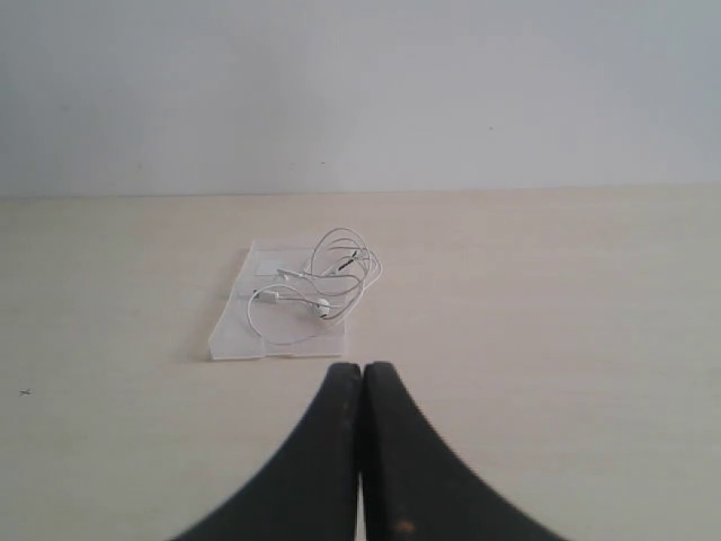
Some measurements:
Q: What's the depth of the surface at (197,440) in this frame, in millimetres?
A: 378
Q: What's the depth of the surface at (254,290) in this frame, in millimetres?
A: 538
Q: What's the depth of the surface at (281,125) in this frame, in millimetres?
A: 703
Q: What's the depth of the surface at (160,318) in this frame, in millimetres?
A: 509
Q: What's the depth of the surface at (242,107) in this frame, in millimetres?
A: 698
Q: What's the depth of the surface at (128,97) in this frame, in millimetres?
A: 709
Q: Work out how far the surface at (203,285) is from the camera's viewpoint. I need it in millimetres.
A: 553
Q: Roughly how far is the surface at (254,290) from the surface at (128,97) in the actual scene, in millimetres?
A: 344
